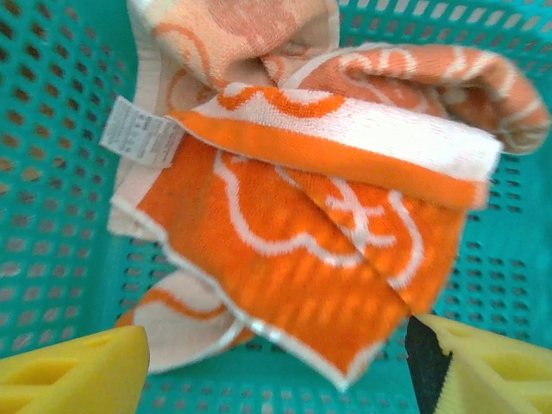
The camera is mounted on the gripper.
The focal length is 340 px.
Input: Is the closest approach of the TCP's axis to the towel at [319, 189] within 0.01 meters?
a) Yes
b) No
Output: b)
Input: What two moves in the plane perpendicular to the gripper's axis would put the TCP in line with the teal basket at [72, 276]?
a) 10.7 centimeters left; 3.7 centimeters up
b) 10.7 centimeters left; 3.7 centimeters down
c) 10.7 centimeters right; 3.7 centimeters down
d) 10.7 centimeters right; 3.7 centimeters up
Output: b)
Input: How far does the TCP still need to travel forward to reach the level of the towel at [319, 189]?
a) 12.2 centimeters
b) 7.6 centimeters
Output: b)
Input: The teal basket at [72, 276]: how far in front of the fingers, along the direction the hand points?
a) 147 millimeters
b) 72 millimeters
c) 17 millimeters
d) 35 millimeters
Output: b)
